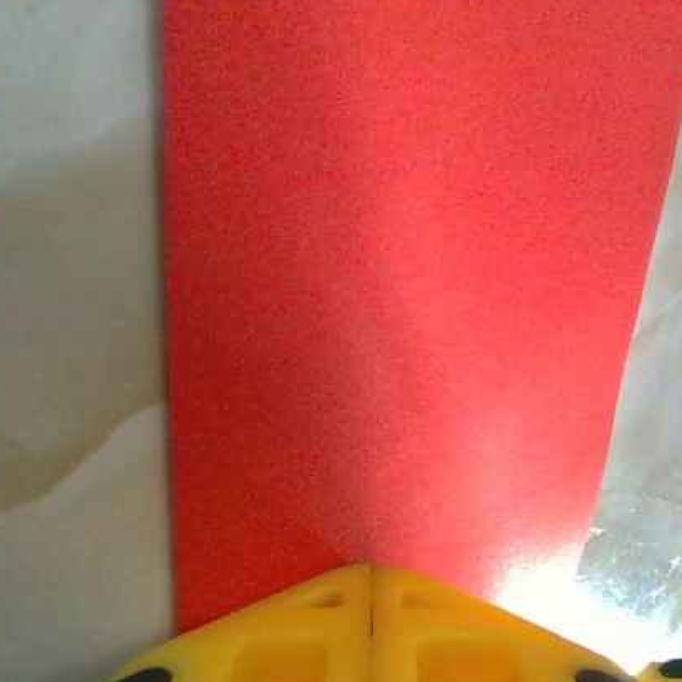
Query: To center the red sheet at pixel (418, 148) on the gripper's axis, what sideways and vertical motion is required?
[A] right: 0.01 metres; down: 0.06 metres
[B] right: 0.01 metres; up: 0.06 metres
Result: [B] right: 0.01 metres; up: 0.06 metres
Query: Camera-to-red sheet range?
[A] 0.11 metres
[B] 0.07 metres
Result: [B] 0.07 metres
